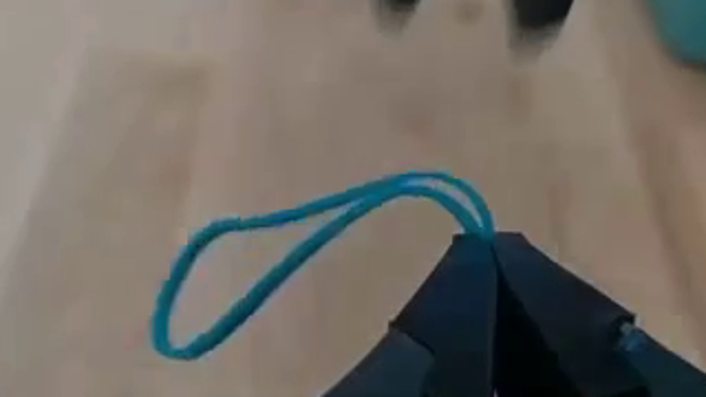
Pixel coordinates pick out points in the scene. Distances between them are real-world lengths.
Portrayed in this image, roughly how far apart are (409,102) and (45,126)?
0.461 feet

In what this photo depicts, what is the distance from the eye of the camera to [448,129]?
0.300 meters

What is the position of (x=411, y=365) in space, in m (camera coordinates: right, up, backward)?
(0.006, -0.015, -0.068)

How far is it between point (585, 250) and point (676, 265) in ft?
0.127

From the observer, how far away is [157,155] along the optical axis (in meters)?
0.266

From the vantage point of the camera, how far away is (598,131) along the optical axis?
0.315 metres

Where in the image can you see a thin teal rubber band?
(290,252)

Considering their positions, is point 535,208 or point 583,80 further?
point 583,80

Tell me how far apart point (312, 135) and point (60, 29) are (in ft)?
0.364

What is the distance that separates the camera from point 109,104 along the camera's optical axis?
27.7cm

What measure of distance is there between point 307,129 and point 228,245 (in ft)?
0.205

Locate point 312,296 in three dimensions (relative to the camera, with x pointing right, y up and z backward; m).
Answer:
(-0.013, -0.032, -0.242)

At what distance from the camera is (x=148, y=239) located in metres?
0.245

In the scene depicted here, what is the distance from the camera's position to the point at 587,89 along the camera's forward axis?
1.086ft

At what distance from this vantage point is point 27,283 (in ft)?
0.754

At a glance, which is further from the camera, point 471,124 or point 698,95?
point 698,95

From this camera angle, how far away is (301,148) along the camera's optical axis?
0.918 feet
